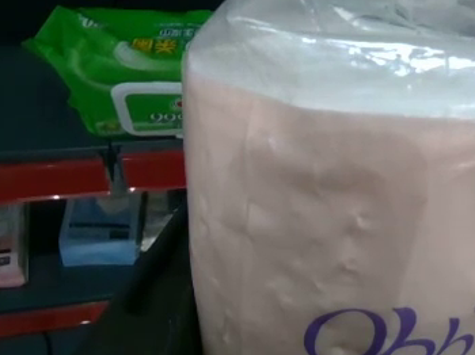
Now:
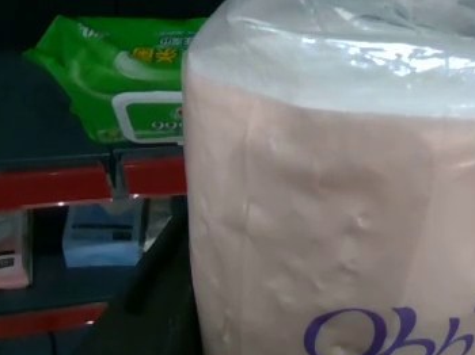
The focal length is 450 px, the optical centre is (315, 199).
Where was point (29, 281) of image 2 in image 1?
[25, 279]
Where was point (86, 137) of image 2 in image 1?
[84, 129]
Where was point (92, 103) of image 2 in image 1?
[91, 94]
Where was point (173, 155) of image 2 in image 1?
[172, 148]
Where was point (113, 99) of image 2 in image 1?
[112, 90]
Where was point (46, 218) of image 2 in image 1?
[43, 216]
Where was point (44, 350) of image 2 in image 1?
[39, 351]
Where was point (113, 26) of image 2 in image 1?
[112, 17]
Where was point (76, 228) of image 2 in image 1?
[73, 227]
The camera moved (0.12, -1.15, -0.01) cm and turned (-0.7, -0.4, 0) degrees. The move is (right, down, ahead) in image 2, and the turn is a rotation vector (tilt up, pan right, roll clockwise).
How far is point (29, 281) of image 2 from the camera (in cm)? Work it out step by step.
In image 1: (25, 279)
Lens distortion: small
Without the rotation = (25, 279) rotated by (0.7, 0.4, 0) degrees = (30, 273)
Shift in y = 273 − 281 = -8 px, too small to triangulate
Estimated depth ≈ 71.6 cm
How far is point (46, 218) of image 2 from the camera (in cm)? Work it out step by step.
In image 1: (43, 216)
Lens distortion: small
Without the rotation = (43, 216) rotated by (0.7, 0.4, 0) degrees = (47, 210)
Shift in y = 210 − 218 = -8 px, too small to triangulate
Estimated depth ≈ 76.7 cm
